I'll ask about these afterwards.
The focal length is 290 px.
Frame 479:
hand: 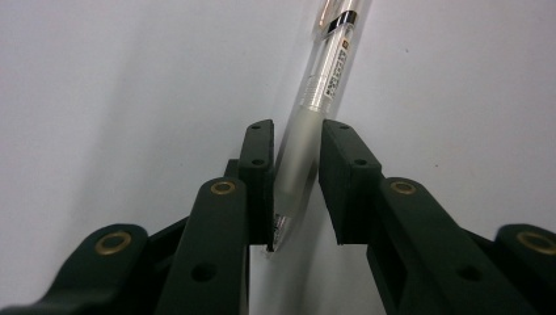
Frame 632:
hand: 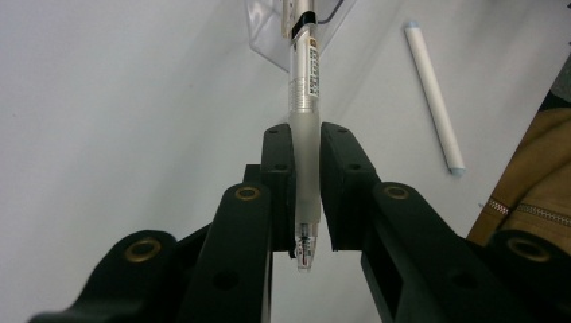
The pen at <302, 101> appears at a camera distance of 10.8cm.
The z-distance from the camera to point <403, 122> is 27.4cm.
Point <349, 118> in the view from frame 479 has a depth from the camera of 11.6cm.
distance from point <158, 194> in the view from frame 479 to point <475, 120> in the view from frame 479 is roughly 13.2cm
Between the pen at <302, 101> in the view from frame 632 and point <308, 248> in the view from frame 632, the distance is 5.3cm.
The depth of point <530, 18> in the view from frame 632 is 28.4cm.
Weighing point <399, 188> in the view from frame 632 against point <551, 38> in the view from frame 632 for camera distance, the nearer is point <399, 188> in the view from frame 632.
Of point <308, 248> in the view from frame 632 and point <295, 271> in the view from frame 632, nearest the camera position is point <308, 248> in the view from frame 632.
